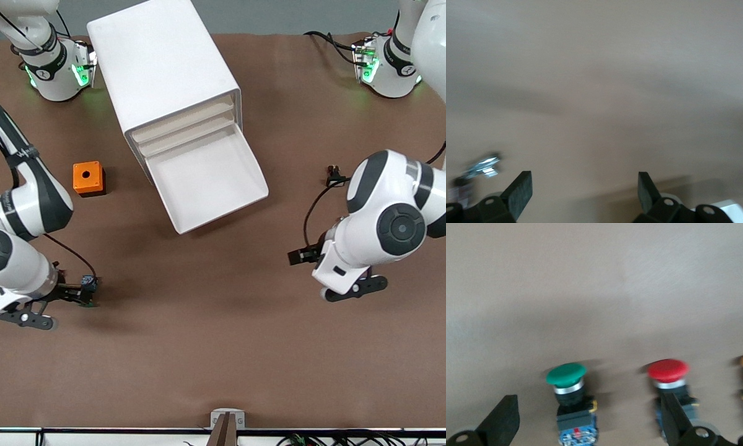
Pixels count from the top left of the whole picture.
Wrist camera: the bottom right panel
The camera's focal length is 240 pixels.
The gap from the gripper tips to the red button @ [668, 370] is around 9.8 cm.
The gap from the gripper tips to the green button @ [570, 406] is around 7.9 cm.
